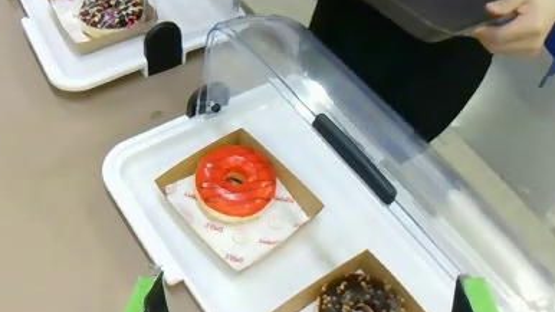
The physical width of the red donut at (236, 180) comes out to 3.4 inches.
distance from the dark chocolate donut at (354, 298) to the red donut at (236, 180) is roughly 7.1 inches
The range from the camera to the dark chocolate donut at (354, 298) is 19.9 inches.
